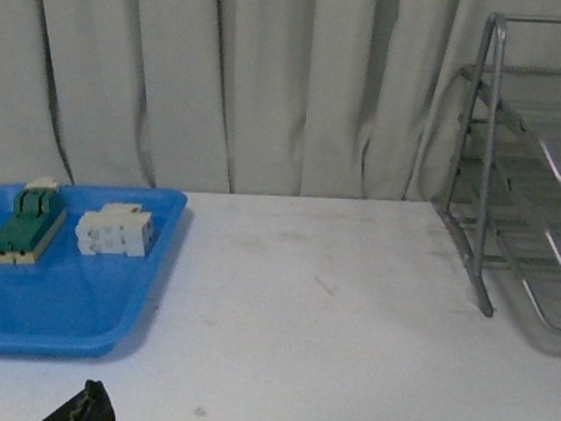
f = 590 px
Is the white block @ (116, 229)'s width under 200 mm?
Yep.

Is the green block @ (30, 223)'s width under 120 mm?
Yep.

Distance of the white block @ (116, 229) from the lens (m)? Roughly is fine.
0.64 m.

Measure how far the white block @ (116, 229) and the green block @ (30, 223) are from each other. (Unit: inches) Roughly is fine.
4 in.

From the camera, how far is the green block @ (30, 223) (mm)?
649 mm.

